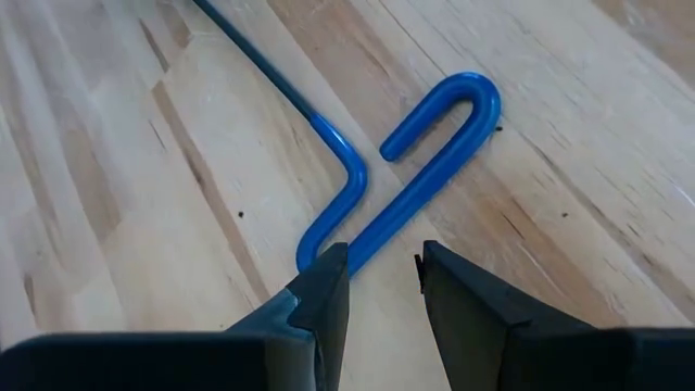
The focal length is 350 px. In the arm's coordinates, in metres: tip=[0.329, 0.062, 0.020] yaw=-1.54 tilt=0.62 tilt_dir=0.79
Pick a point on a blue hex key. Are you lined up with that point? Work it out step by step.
Blue hex key: at (467, 86)
Where the gripper would land if lowered straight down: (414, 249)
Gap right in the image ≈ 0.022 m
Gap up in the image ≈ 0.059 m
Image right, in the arm's axes = (cos(yaw), sin(yaw)) = (cos(-1.54), sin(-1.54)) = (0.031, -1.000)
Image up, in the arm's axes = (-sin(yaw), cos(yaw)) = (1.000, 0.031)
Move = gap right * image right + gap up * image up = 0.022 * (0.031, -1.000) + 0.059 * (1.000, 0.031) = (0.060, -0.020) m
New position = tip + move = (0.329, 0.062) + (0.060, -0.020) = (0.389, 0.042) m
Distance to move = sqrt(0.060^2 + (-0.020)^2) = 0.063 m
Lined up (within 0.02 m)? 0.063 >= 0.02, so no
